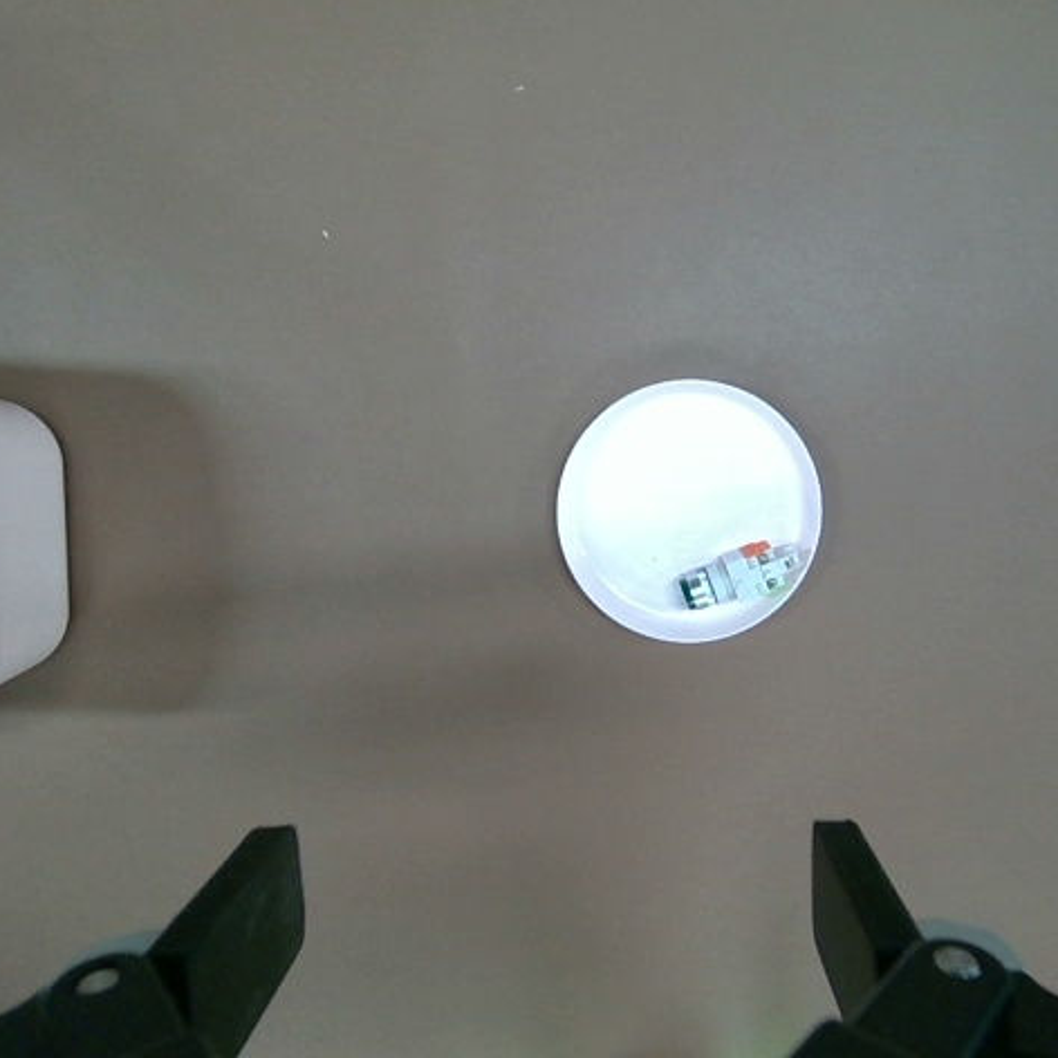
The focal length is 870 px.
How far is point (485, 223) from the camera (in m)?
0.603
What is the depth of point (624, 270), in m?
0.605
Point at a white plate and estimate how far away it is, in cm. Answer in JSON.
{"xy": [687, 474], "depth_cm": 61.7}
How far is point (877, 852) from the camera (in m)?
0.653
